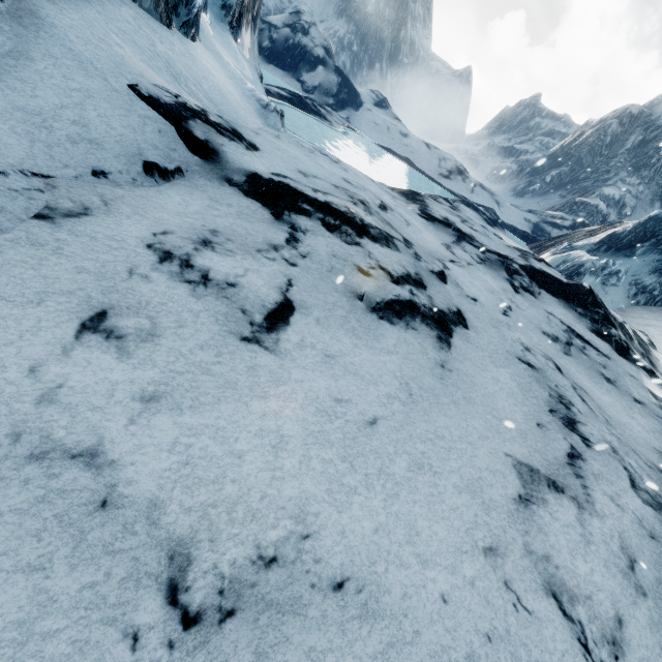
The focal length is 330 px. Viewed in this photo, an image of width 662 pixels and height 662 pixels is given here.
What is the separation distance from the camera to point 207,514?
195 centimetres

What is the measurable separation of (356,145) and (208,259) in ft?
84.6

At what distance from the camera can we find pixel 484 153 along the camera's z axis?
226 ft

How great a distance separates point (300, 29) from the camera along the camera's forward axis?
3634 centimetres

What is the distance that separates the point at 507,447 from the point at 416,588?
2394 millimetres

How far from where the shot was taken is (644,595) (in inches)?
124

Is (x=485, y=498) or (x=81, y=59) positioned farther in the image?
(x=81, y=59)

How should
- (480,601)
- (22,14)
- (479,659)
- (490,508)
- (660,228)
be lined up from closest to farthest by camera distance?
1. (479,659)
2. (480,601)
3. (490,508)
4. (22,14)
5. (660,228)

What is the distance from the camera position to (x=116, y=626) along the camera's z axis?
1.49 m

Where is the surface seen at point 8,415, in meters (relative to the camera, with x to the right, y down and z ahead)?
(-1.79, 0.47, 1.84)

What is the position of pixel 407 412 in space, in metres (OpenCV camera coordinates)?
(0.82, 0.88, 3.57)

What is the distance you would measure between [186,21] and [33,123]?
7.59 meters

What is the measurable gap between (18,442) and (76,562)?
71 centimetres

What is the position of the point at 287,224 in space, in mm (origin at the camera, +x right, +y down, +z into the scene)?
(-686, -1654, 5164)

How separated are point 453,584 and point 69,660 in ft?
7.38

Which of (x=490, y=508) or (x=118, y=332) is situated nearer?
(x=118, y=332)

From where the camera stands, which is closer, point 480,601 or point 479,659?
point 479,659

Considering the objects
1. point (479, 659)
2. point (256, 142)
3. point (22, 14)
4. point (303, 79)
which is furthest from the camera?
point (303, 79)

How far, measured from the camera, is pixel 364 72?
71312mm

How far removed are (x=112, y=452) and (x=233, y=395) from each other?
86 cm

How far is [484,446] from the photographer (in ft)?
12.5

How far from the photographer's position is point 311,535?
7.05ft

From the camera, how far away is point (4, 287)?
7.79 ft
